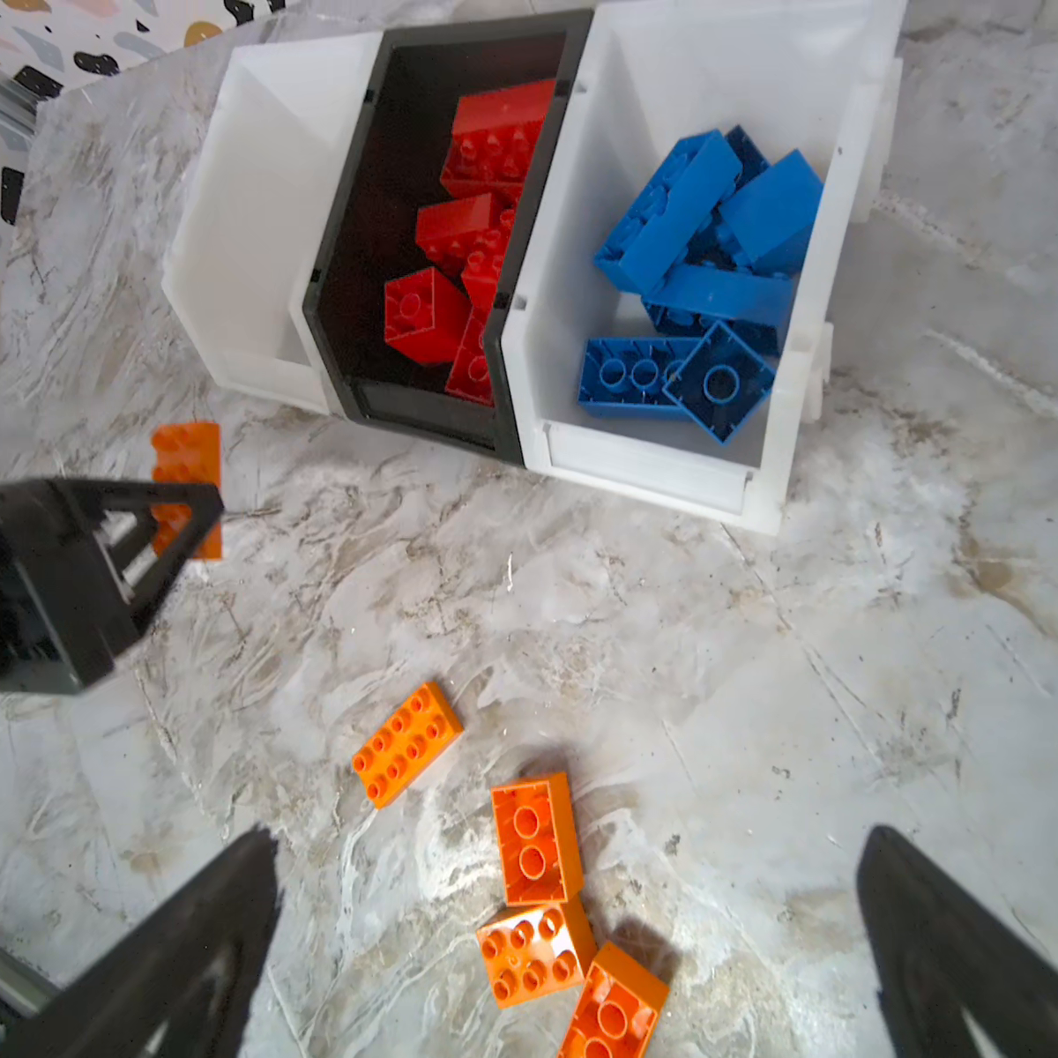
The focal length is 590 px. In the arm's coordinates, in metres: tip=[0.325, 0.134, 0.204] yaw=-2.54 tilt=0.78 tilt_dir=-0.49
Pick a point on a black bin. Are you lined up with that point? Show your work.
Black bin: pixel (436, 63)
Spot straight below the gripper: (741, 731)
Gap right in the image ~ -0.115 m
Gap up in the image ~ 0.304 m
Image right, in the arm's axes = (cos(yaw), sin(yaw)) = (cos(-2.54), sin(-2.54)) = (-0.824, -0.566)
Image up, in the arm's axes = (-sin(yaw), cos(yaw)) = (0.566, -0.824)
Move = gap right * image right + gap up * image up = -0.115 * (-0.824, -0.566) + 0.304 * (0.566, -0.824) = (0.267, -0.185) m
New position = tip + move = (0.325, 0.134) + (0.267, -0.185) = (0.592, -0.051) m
Distance to move = sqrt(0.267**2 + (-0.185)**2) = 0.325 m
Lined up (within 0.02 m)? 0.325 >= 0.02, so no
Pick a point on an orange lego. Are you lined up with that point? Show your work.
Orange lego: pixel (419, 729)
Spot straight below the gripper: (741, 731)
Gap right in the image ~ -0.165 m
Gap up in the image ~ -0.004 m
Image right, in the arm's axes = (cos(yaw), sin(yaw)) = (cos(-2.54), sin(-2.54)) = (-0.824, -0.566)
Image up, in the arm's axes = (-sin(yaw), cos(yaw)) = (0.566, -0.824)
Move = gap right * image right + gap up * image up = -0.165 * (-0.824, -0.566) + (-0.004) * (0.566, -0.824) = (0.134, 0.097) m
New position = tip + move = (0.325, 0.134) + (0.134, 0.097) = (0.459, 0.231) m
Distance to move = sqrt(0.134**2 + 0.097**2) = 0.165 m
Lined up (within 0.02 m)? 0.165 >= 0.02, so no
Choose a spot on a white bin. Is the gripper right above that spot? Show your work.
White bin: pixel (789, 71)
Spot straight below the gripper: (741, 731)
Gap right in the image ~ 0.045 m
Gap up in the image ~ 0.243 m
Image right, in the arm's axes = (cos(yaw), sin(yaw)) = (cos(-2.54), sin(-2.54)) = (-0.824, -0.566)
Image up, in the arm's axes = (-sin(yaw), cos(yaw)) = (0.566, -0.824)
Move = gap right * image right + gap up * image up = 0.045 * (-0.824, -0.566) + 0.243 * (0.566, -0.824) = (0.100, -0.226) m
New position = tip + move = (0.325, 0.134) + (0.100, -0.226) = (0.425, -0.092) m
Distance to move = sqrt(0.100**2 + (-0.226)**2) = 0.247 m
Lined up (within 0.02 m)? 0.247 >= 0.02, so no
